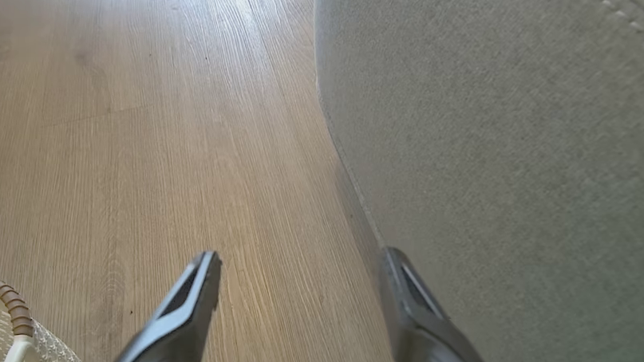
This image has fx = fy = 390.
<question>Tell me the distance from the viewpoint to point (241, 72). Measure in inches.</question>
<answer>24.9</answer>
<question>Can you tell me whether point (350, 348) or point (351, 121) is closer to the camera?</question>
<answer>point (351, 121)</answer>
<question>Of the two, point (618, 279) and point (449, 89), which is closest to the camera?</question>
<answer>point (618, 279)</answer>
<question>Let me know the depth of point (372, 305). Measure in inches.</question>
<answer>16.1</answer>
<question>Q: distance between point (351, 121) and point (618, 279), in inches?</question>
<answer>8.3</answer>
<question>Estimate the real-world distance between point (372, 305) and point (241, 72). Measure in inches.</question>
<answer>16.4</answer>
